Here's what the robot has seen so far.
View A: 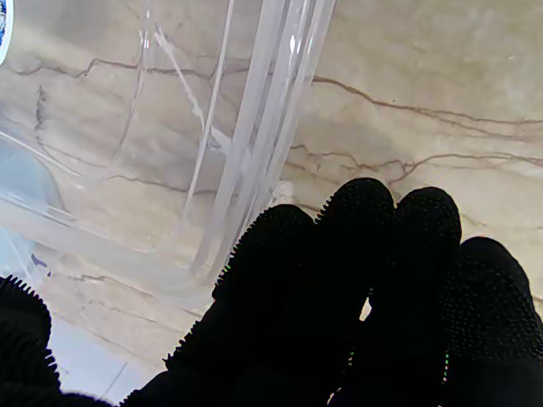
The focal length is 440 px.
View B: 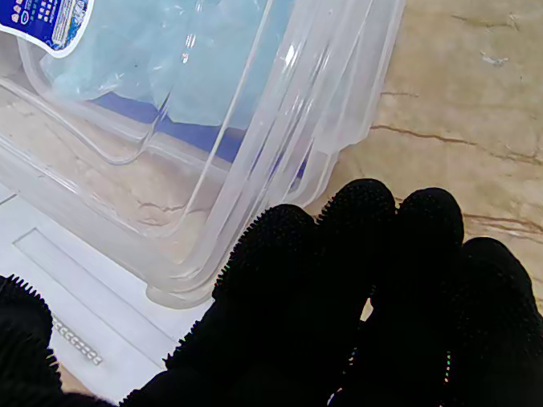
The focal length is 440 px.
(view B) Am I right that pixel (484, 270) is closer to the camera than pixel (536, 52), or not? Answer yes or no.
yes
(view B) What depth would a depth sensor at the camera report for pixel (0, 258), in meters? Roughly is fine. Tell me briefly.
Looks like 0.39 m.
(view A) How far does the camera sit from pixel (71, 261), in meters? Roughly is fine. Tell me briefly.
Pixel (71, 261) sits about 0.36 m away.
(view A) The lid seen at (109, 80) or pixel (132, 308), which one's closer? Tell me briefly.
Going with the lid seen at (109, 80).
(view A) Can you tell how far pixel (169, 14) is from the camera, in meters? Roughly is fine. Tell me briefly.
0.16 m or so.
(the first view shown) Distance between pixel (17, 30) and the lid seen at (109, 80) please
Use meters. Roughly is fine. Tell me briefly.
About 0.05 m.
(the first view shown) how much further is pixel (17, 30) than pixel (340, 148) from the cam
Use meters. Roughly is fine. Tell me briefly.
Pixel (17, 30) is 0.03 m farther back.
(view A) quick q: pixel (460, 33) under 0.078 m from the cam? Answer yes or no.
no
